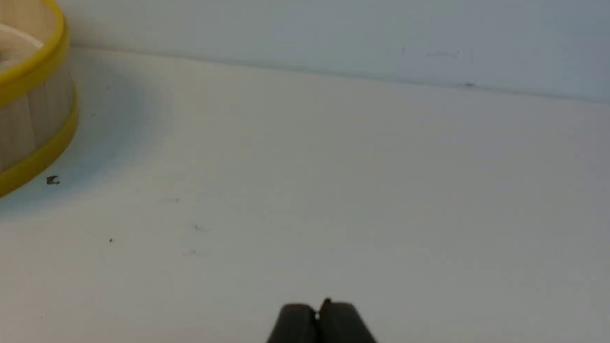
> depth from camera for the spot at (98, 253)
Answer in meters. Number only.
0.362
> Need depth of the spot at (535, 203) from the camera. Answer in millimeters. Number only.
445
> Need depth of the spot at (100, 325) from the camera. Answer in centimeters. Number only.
31.9
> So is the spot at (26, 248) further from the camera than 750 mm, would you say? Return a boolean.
False
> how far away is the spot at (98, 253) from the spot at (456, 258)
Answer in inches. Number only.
8.5
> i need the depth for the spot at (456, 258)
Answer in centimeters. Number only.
39.0
